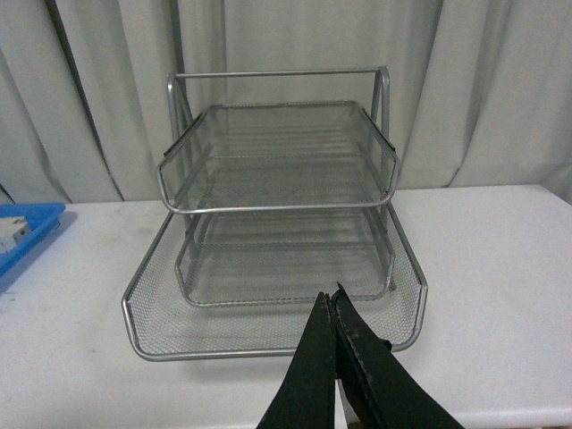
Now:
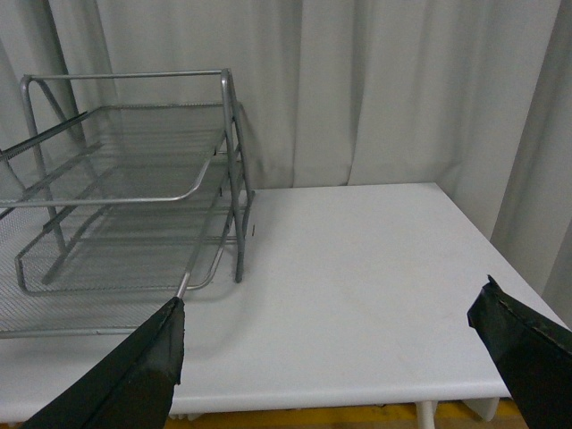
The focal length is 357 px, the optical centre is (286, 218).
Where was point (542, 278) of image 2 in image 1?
hidden
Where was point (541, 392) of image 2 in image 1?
on the gripper
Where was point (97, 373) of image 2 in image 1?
on the gripper
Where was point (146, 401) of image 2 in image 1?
on the gripper
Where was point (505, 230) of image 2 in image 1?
hidden
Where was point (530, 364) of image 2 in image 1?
on the gripper
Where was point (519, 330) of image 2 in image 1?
on the gripper
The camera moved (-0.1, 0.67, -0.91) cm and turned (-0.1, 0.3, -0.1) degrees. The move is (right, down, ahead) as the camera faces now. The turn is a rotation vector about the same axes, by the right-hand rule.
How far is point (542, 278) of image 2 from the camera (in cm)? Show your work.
Same point in image 1: hidden, so can't triangulate
Depth: about 72.4 cm
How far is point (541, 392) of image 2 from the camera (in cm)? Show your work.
Same point in image 1: it moves with the camera, so can't triangulate
Depth: about 7.8 cm
